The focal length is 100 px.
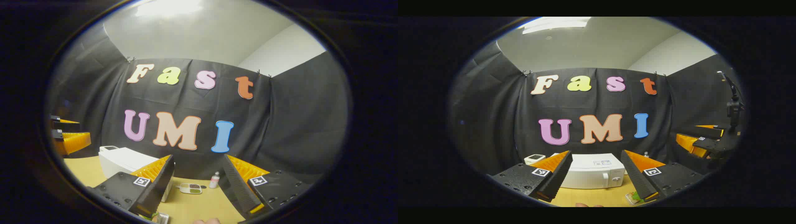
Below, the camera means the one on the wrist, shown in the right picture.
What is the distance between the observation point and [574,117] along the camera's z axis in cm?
79.4

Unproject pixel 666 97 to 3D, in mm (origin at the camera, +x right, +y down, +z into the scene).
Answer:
(664, -192, 775)

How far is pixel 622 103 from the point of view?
83.2 centimetres

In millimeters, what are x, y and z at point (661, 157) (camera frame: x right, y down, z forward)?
(581, 446, 694)

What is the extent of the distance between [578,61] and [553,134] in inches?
58.31

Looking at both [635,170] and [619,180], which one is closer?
[635,170]

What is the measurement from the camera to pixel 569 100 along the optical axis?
79.9 centimetres

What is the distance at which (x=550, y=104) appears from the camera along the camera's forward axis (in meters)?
0.787

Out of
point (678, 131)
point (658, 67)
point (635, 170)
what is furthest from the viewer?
point (658, 67)

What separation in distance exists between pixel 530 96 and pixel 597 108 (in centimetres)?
65.5

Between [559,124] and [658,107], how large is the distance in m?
0.892

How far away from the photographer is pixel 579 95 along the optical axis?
0.806 meters

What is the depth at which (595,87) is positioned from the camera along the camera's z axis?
82.0 centimetres

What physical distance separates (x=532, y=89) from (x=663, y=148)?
4.524 feet

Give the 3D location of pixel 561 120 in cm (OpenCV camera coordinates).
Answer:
(-29.0, 4.8, 77.1)

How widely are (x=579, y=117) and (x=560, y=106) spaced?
0.658 ft

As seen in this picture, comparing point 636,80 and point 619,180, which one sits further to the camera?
point 636,80

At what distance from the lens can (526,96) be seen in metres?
0.767

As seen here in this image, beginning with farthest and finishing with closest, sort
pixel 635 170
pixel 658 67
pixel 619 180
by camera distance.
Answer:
pixel 658 67, pixel 619 180, pixel 635 170

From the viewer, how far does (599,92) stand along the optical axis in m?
0.833

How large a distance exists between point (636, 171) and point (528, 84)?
1096 mm

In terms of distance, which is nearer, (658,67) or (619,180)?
(619,180)

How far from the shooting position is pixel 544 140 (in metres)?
0.748
